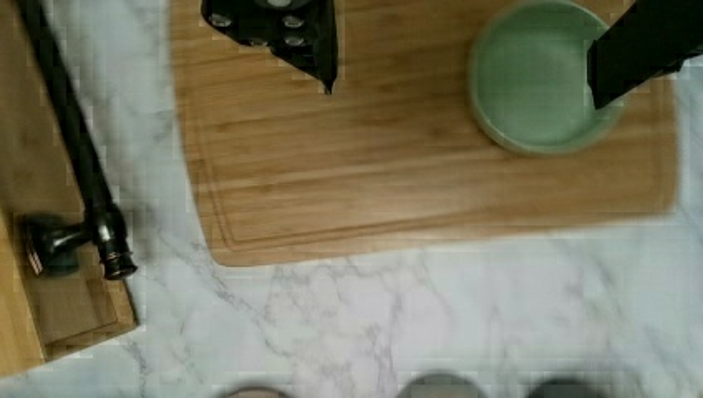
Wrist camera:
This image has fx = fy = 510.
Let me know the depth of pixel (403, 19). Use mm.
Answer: 450 millimeters
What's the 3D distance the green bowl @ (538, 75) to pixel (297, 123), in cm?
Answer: 21.0 centimeters
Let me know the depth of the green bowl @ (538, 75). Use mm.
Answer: 434 millimeters
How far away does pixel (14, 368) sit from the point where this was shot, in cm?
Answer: 34.5 centimeters
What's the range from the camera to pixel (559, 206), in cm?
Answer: 44.0 centimeters
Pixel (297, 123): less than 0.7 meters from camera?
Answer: yes
